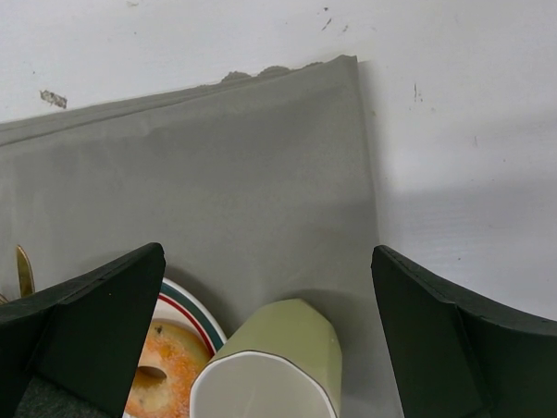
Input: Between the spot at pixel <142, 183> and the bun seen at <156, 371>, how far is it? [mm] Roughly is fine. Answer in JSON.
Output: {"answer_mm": 159}
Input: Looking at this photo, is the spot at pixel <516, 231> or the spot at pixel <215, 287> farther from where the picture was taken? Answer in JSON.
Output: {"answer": "spot at pixel <215, 287>"}
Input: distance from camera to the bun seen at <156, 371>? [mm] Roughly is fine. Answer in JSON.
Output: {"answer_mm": 304}
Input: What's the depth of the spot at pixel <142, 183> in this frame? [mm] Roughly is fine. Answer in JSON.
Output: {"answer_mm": 311}
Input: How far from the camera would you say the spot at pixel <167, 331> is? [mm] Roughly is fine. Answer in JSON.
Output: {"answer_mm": 301}
